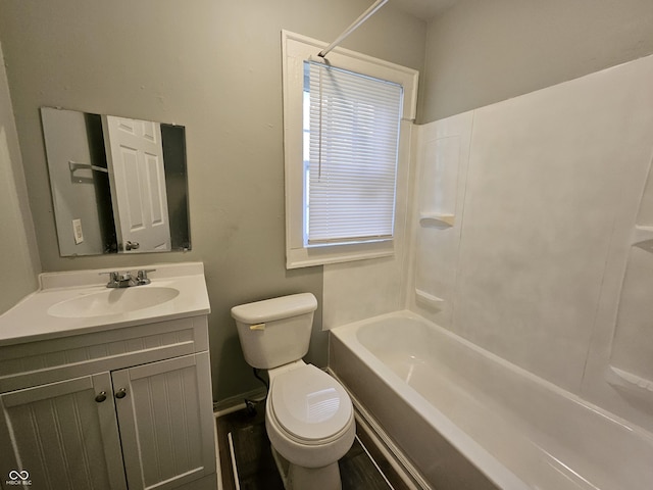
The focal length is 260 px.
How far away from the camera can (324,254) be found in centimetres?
172

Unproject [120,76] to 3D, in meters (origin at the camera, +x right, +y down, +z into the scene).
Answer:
(-0.91, -0.75, 1.14)

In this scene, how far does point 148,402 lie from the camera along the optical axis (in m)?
0.98

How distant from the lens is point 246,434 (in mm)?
1485

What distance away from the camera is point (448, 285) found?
1800 mm

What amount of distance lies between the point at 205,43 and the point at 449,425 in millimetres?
2067

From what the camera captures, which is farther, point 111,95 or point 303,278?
point 303,278

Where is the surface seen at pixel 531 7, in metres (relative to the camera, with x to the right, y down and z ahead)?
(1.01, -1.17, 1.28)

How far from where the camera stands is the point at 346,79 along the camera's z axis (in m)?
1.59

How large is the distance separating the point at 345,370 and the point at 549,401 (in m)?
1.08

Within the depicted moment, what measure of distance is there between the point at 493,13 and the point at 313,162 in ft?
4.22

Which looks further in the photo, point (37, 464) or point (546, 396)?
point (546, 396)

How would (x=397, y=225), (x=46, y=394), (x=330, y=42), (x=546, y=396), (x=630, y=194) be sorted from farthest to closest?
(x=397, y=225) → (x=330, y=42) → (x=546, y=396) → (x=630, y=194) → (x=46, y=394)

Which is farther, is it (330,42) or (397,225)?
(397,225)

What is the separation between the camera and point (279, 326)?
1.43 m

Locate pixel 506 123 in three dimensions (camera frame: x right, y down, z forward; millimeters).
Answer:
(972, -658, 1394)

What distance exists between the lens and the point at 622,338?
1.08m

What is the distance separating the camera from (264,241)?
1547mm

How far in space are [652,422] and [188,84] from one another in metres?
2.46

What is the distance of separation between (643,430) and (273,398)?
5.00 ft

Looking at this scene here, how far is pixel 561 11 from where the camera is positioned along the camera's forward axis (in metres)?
1.18

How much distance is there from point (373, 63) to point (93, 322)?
1947 millimetres

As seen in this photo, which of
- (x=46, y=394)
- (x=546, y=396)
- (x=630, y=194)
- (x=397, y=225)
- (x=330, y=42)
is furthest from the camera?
(x=397, y=225)
